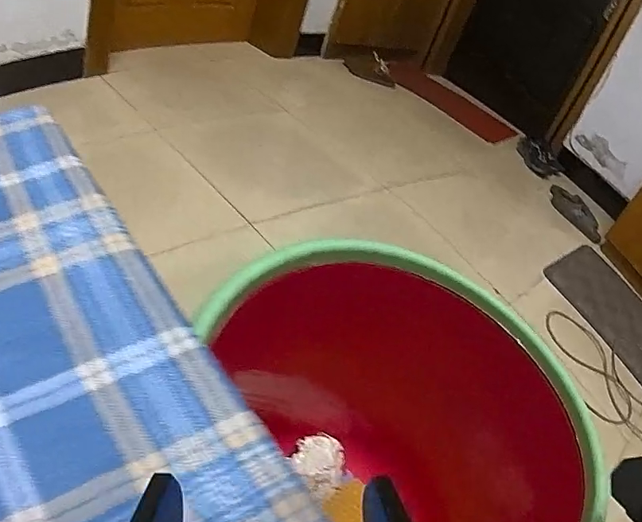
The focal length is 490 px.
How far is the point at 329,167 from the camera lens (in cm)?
148.3

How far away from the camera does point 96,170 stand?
117.1cm

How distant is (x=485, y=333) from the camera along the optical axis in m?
0.318

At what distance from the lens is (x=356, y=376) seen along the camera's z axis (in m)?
0.381

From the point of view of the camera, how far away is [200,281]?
989 millimetres

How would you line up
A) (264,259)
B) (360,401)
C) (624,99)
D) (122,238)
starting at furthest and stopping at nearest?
1. (624,99)
2. (360,401)
3. (264,259)
4. (122,238)

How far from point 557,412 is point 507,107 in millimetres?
2591

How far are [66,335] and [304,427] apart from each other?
0.288 m

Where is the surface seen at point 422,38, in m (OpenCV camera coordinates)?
(0.599, -1.313, 2.608)

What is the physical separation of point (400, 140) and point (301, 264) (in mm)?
1615

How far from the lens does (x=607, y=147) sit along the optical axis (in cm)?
205.2

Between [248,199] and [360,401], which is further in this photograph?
[248,199]

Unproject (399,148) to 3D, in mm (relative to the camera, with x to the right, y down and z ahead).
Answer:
(287, -416, 1746)

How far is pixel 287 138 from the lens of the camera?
61.14 inches

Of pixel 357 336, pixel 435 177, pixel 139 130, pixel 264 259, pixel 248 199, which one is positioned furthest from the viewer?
pixel 435 177

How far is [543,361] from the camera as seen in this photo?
0.289 meters

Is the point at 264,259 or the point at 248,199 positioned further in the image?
the point at 248,199

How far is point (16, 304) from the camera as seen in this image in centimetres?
18.7

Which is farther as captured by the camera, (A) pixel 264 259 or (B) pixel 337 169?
(B) pixel 337 169

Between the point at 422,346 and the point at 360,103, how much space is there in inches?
69.96

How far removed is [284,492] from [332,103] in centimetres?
186.8

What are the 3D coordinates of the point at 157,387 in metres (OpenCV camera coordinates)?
(-0.064, 0.049, 0.180)

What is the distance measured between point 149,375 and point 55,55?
1.677 m
